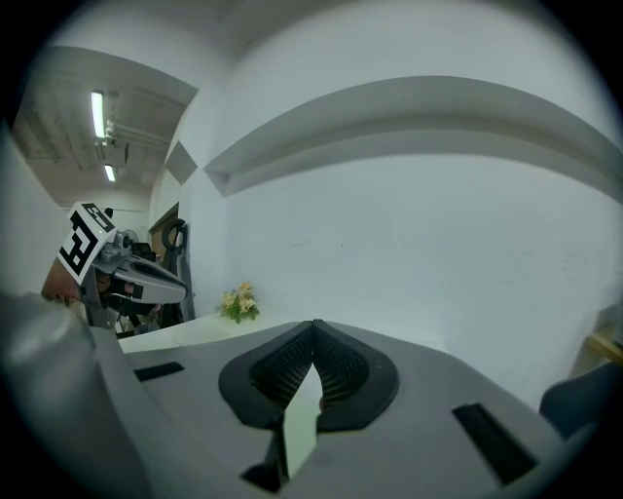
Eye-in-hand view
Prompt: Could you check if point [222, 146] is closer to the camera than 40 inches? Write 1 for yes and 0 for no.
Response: 1

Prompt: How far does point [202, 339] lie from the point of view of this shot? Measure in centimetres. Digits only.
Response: 35.2

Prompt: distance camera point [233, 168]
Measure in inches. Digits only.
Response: 28.0

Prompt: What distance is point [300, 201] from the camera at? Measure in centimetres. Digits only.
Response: 53.7

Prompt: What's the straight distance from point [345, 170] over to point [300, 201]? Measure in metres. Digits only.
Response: 0.195

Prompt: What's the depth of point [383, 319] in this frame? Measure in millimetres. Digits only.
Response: 411

